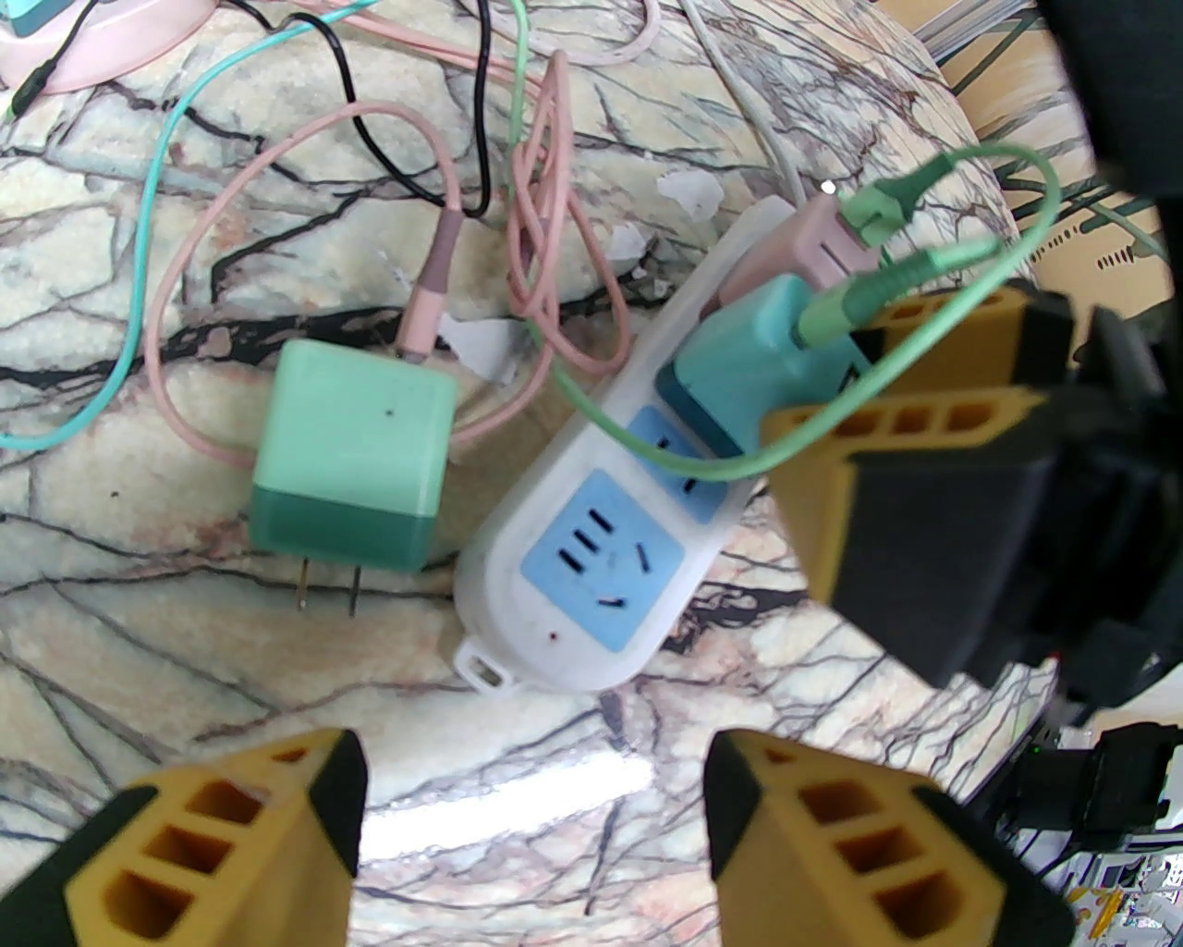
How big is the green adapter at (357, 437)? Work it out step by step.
Physical size: about 4.4 cm
Edges: (331, 559), (375, 354)
Size in the image = sqrt((375 - 331)^2 + (559 - 354)^2) = 210 px
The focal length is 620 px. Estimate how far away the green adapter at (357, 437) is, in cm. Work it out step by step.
Distance from the camera = focal length * physical size / size in the image = 620 * 4.4 / 210 = 13.0 cm
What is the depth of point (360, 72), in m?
0.175
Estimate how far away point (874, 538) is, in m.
0.096
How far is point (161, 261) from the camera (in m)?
0.140
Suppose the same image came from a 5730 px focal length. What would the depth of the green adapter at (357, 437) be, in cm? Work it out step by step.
Distance from the camera = focal length * physical size / size in the image = 5730 * 4.4 / 210 = 120.1 cm
